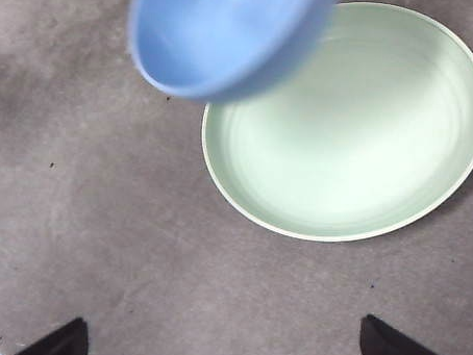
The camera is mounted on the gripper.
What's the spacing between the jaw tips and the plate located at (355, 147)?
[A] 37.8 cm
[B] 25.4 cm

B

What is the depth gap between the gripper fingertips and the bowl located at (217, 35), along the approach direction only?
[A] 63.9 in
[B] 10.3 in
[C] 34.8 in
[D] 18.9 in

B

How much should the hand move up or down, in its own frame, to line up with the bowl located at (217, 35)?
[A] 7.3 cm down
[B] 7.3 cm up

B

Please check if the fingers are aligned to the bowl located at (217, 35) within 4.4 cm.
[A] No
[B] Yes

A

